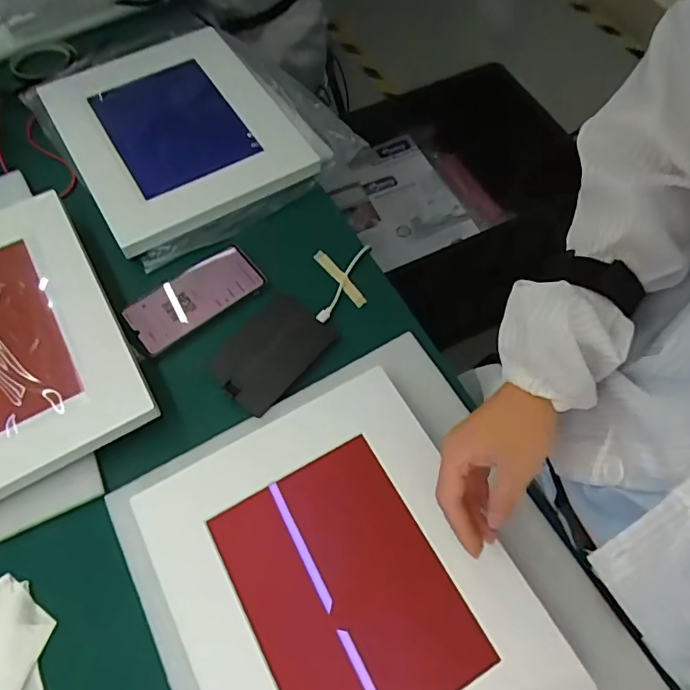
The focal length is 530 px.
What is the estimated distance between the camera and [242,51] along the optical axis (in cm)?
73.2

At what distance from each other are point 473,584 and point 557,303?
231mm

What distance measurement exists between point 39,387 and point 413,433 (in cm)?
34.4

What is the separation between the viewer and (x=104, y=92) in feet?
2.231

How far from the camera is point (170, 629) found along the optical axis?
1.347 ft

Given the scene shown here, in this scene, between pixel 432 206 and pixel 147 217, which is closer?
pixel 147 217

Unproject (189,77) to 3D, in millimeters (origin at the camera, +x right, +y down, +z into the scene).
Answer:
(-207, -355, 701)

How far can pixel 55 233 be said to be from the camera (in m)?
0.556

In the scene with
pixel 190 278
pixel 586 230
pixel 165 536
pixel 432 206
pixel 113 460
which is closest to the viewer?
pixel 586 230

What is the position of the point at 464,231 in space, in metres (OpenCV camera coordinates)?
(0.251, -0.239, 1.111)

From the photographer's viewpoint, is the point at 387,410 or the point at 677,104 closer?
the point at 677,104

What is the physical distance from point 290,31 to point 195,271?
669 mm

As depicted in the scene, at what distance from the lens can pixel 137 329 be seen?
21.60 inches

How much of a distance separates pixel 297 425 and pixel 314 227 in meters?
0.255

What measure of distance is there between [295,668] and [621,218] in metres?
0.394

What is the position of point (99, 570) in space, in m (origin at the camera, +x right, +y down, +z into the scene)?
(-0.210, 0.193, 0.452)

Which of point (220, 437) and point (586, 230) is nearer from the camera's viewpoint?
point (586, 230)

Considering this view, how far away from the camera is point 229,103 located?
26.38 inches

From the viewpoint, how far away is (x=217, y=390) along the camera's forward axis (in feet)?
1.697

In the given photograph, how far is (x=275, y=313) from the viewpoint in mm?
559

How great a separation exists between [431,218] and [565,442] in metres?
0.794

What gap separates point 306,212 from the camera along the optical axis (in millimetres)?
622

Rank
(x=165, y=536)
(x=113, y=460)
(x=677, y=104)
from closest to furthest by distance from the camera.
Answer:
(x=677, y=104) → (x=165, y=536) → (x=113, y=460)
